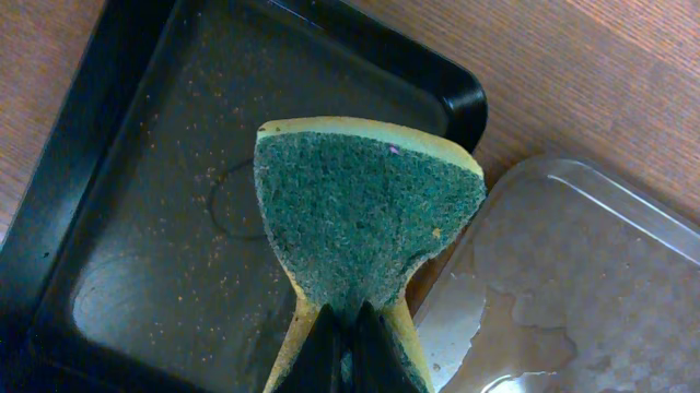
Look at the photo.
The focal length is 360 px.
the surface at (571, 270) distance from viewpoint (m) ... 0.236
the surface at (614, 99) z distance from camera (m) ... 0.225
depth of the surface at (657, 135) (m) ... 0.230
